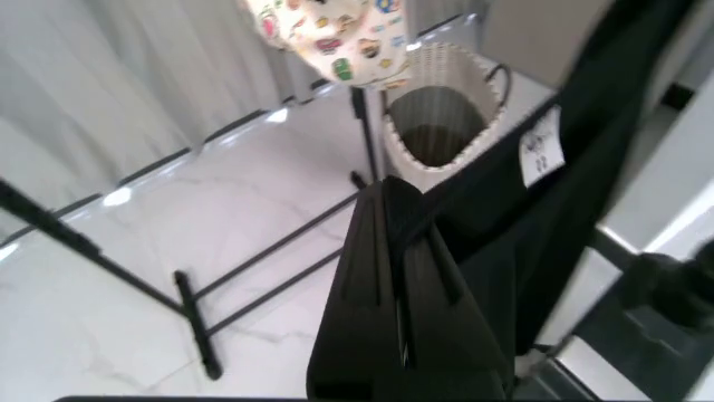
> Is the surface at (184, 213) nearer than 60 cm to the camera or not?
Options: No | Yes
No
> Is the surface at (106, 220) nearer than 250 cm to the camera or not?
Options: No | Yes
Yes
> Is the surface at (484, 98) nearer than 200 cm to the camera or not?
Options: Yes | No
Yes
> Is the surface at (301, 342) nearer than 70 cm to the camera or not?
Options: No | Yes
No
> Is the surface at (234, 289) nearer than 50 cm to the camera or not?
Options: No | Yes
No
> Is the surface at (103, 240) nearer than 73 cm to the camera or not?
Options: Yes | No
No
